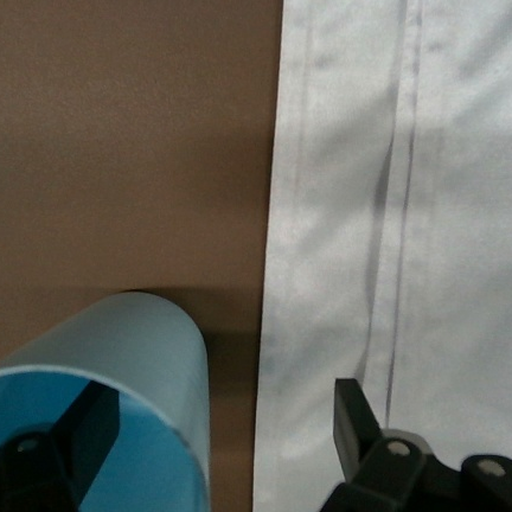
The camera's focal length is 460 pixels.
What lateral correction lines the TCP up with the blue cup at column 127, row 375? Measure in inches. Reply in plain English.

Close to 0.8 inches left.

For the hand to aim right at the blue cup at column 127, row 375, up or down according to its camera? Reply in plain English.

Up, in its own frame.

